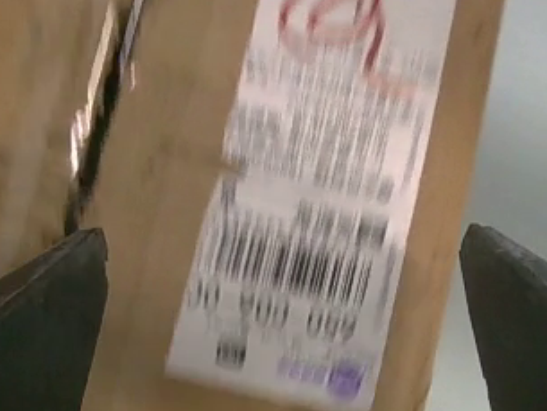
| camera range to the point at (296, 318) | 17 cm |
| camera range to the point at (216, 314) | 17 cm |
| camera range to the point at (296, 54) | 18 cm |
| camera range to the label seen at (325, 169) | 18 cm |
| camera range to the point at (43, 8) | 18 cm |
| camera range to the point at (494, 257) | 13 cm |
